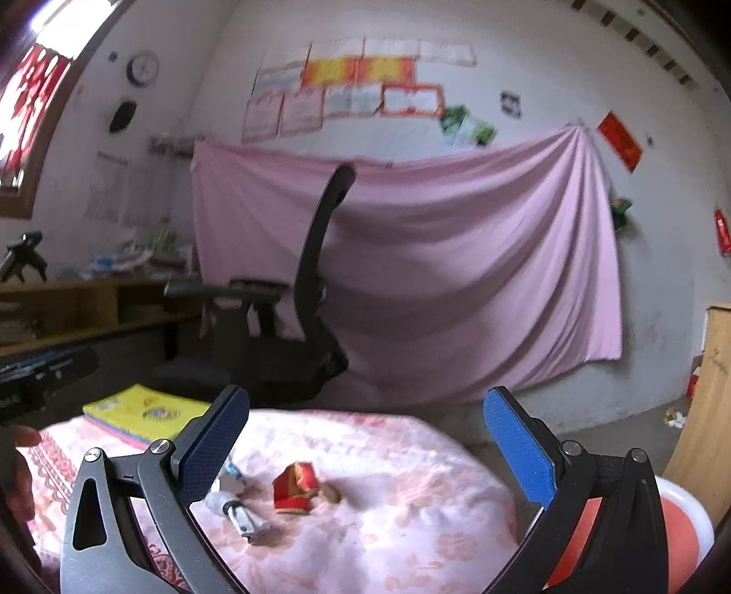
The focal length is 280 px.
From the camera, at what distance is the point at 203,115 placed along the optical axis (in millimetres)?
1095

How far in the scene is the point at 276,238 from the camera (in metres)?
1.008

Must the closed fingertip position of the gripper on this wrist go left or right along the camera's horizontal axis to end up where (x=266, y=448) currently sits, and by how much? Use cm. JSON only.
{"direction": "left", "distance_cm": 11.0}

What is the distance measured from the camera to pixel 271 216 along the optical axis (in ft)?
3.324

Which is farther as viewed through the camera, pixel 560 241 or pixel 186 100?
pixel 186 100

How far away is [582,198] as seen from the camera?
89.1 cm

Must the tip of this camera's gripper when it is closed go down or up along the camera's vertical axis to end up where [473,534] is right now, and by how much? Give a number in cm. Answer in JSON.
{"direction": "down", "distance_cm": 14.8}

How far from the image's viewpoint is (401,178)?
3.174 feet

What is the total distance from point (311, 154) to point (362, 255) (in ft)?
1.677

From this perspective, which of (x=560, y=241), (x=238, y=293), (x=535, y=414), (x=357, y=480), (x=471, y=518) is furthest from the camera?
(x=535, y=414)

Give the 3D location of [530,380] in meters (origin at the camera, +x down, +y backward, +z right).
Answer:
(0.310, -0.983, 0.693)

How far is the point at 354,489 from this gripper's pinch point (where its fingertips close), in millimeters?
174

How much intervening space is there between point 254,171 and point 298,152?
0.210m

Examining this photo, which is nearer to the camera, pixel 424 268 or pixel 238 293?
pixel 238 293

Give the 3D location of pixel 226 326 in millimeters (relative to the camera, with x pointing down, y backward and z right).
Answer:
(41, -483, -254)

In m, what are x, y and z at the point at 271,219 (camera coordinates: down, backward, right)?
(-0.332, -1.013, -0.352)

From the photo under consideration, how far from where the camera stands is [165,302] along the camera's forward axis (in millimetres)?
874

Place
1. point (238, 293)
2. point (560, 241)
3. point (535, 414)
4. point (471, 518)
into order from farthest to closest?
point (535, 414) > point (560, 241) > point (238, 293) > point (471, 518)

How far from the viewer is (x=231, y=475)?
0.705 ft

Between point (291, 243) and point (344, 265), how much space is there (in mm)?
215

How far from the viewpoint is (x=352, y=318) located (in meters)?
1.014

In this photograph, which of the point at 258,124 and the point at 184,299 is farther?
the point at 258,124

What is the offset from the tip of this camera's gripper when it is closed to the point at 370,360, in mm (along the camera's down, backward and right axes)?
(168, -892, 28)

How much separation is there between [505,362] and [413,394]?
1.260 feet

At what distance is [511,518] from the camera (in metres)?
0.204

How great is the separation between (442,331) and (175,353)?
4.078 ft

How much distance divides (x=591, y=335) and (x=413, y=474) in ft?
3.955
